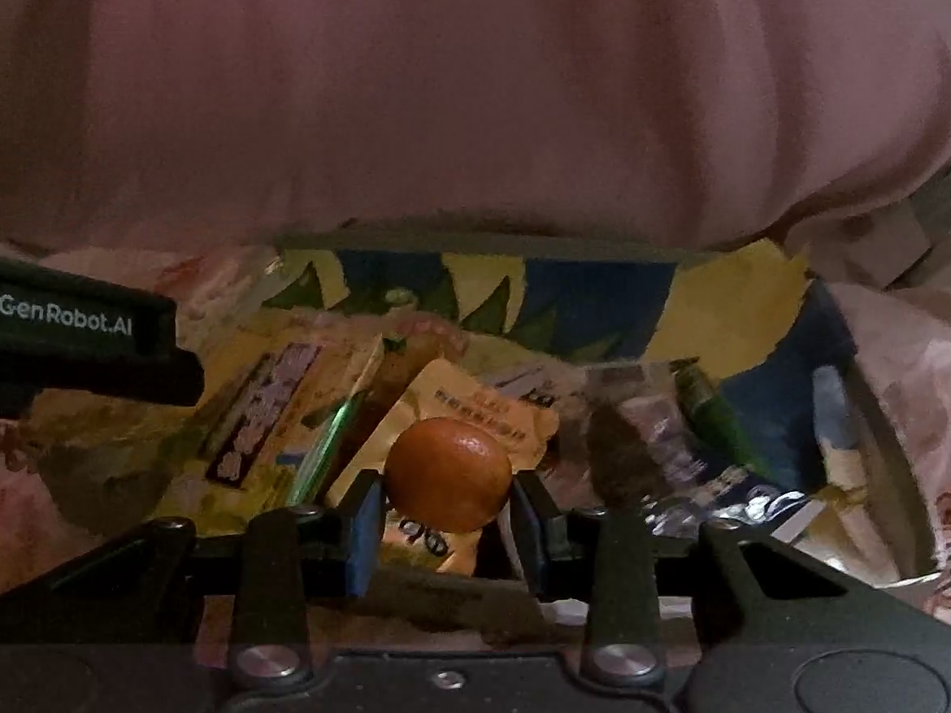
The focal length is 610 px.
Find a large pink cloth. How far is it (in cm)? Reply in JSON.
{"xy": [189, 15], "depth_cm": 47.9}
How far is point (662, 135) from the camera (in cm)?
42.0
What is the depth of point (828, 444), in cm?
22.3
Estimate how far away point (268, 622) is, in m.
0.064
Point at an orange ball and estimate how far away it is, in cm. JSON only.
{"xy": [447, 470], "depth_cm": 13.5}
